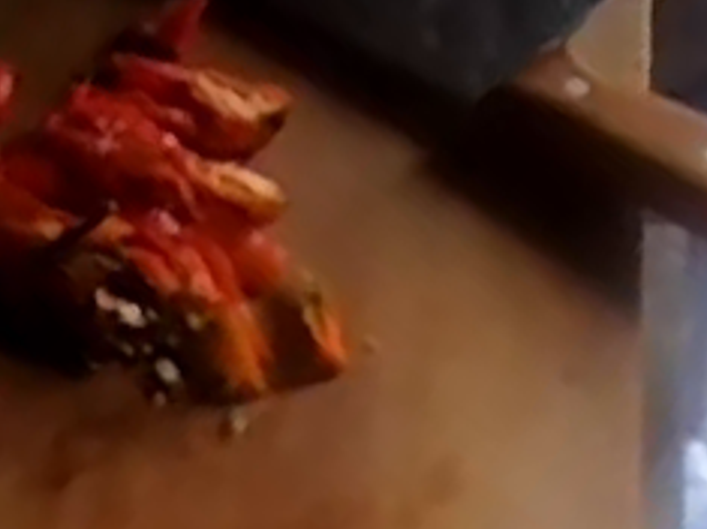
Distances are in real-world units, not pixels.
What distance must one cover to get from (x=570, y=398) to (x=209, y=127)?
0.123 meters

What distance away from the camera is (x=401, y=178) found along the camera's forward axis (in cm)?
51.1

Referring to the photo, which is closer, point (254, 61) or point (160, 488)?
point (160, 488)

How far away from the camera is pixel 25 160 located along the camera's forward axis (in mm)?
499

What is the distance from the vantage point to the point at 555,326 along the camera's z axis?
1.627ft

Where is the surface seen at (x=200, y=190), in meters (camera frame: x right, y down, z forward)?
(-0.041, -0.020, 0.497)

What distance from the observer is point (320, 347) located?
1.600 ft

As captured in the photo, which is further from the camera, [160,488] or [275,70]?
[275,70]

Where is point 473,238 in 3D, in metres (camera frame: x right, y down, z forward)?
(0.033, -0.007, 0.505)

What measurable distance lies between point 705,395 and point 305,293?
397mm

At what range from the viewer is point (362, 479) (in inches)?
18.72

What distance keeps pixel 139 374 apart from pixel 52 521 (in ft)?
0.146

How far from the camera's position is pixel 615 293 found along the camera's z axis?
501mm

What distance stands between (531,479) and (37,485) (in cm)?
12.6

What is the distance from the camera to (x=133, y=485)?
0.467m

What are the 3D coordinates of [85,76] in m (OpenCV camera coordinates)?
(-0.076, -0.054, 0.522)

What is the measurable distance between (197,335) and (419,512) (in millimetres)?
74

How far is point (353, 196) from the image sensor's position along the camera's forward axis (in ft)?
1.659

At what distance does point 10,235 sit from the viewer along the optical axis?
0.488 m
